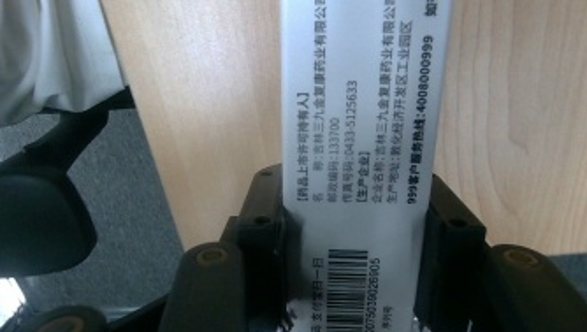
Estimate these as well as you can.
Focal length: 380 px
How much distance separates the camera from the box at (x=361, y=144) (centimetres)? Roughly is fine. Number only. 8
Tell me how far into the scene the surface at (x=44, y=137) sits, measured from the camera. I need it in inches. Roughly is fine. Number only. 18
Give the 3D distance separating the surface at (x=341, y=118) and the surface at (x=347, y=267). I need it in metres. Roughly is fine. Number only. 0.03
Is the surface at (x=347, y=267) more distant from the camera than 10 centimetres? No
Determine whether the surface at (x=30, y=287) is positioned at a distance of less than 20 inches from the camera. No
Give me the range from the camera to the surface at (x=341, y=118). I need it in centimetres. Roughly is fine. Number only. 8
